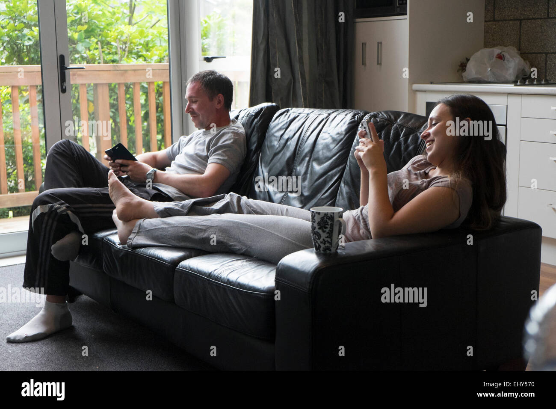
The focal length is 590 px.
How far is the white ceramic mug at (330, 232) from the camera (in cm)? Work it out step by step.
Edges: (327, 206), (327, 253)
Real span ~ 11.8 cm
Span in pixels = 253 - 206 = 47 px
Distance = focal length * real span / span in pixels = 590 * 11.8 / 47 = 148.1 cm
